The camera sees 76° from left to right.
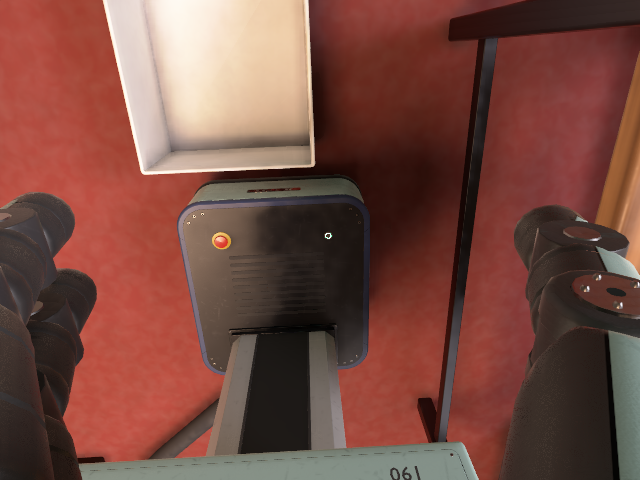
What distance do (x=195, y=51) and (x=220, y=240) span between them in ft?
1.668

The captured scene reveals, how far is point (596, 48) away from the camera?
111.9 centimetres

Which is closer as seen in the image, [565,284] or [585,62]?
[565,284]

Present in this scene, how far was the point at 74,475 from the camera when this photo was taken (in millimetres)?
83

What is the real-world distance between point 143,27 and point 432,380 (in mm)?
1505

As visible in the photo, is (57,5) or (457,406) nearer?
(57,5)

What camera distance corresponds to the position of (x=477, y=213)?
1.308 meters

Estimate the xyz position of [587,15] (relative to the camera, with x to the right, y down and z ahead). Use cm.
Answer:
(36.4, -30.5, 55.5)

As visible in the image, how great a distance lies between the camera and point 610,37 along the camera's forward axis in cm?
110.9

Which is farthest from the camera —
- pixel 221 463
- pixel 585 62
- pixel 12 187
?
pixel 12 187

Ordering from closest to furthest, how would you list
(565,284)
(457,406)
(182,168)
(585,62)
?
(565,284), (182,168), (585,62), (457,406)

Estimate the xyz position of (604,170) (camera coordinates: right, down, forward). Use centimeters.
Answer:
(88.1, -21.5, 126.5)

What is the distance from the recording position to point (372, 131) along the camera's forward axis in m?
1.189

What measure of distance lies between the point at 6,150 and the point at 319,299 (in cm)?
99.2

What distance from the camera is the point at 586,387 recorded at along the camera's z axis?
6.7 centimetres

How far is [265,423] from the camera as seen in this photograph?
85.6 cm

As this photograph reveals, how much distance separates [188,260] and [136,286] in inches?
17.16

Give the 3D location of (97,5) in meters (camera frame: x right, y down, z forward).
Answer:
(-0.563, -0.593, 1.033)

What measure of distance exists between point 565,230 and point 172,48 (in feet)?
3.825

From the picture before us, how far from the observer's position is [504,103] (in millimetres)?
1170

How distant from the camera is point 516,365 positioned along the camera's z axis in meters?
1.578

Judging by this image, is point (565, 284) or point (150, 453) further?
point (150, 453)

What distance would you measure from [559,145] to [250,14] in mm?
962
